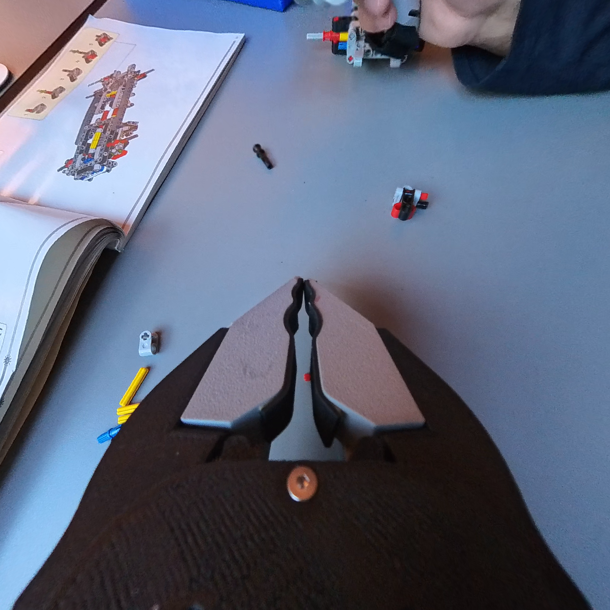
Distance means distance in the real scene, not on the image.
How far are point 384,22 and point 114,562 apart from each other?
0.988 feet

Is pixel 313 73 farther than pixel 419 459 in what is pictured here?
Yes

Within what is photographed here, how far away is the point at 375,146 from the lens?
8.38 inches

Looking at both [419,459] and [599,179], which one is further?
[599,179]

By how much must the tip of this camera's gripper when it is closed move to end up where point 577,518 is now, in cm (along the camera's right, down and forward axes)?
(13.1, 11.7, -3.0)

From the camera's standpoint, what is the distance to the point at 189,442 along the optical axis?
0.198 feet

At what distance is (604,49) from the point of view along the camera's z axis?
0.18 meters

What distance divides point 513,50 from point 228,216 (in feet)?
0.78

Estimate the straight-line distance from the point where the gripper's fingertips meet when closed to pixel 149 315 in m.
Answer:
0.11

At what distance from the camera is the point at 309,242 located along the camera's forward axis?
7.33 inches

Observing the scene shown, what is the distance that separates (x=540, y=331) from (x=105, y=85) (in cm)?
43.4

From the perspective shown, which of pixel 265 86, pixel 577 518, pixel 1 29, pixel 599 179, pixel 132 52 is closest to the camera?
pixel 577 518

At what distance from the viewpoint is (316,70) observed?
0.825 feet

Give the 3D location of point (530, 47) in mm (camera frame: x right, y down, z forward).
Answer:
(161, -183, 182)

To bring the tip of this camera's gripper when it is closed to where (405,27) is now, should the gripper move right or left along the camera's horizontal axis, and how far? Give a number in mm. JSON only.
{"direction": "right", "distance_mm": 76}

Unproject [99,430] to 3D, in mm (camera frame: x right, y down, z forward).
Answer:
(-122, 74, 152)

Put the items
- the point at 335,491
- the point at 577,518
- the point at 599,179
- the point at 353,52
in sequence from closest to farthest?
1. the point at 335,491
2. the point at 577,518
3. the point at 599,179
4. the point at 353,52

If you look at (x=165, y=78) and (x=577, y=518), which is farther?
(x=165, y=78)

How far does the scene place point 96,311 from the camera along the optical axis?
0.586 ft

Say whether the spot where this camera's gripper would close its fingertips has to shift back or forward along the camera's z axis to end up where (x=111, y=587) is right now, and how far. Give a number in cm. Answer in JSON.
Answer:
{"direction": "back", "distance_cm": 11.4}

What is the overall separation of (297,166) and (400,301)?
139 millimetres

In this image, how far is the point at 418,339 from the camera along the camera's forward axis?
0.516ft

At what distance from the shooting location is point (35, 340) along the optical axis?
0.491ft

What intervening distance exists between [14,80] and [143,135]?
0.681 feet

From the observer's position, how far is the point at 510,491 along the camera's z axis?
2.05 inches

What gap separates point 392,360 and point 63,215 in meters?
0.22

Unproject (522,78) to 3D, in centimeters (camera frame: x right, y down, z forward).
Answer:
(17.1, -17.8, 20.1)
